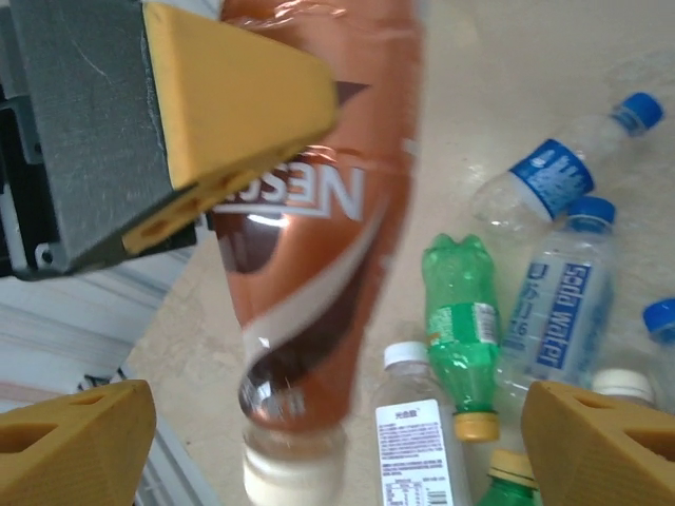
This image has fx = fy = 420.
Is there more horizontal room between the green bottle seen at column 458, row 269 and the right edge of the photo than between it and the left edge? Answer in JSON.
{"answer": "no"}
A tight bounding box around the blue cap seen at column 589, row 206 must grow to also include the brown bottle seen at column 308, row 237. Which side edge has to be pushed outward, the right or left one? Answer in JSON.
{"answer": "left"}
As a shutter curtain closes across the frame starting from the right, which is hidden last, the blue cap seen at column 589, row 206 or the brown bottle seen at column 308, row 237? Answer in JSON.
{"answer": "the brown bottle"}
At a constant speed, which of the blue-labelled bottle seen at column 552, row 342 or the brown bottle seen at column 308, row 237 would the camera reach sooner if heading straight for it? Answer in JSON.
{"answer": "the brown bottle"}
